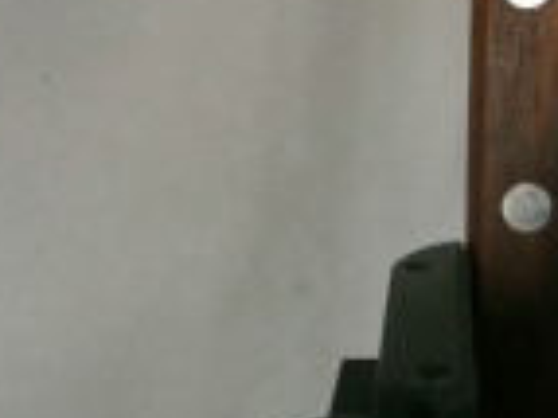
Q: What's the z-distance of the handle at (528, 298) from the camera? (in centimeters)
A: 8.4 centimeters
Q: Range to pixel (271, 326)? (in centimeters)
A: 15.0 centimeters
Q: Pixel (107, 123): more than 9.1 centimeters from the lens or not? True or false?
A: true
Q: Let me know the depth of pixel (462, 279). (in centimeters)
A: 8.6 centimeters
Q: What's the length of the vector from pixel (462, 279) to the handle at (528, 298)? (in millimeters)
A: 7 millimeters
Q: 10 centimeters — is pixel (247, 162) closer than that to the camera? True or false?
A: false
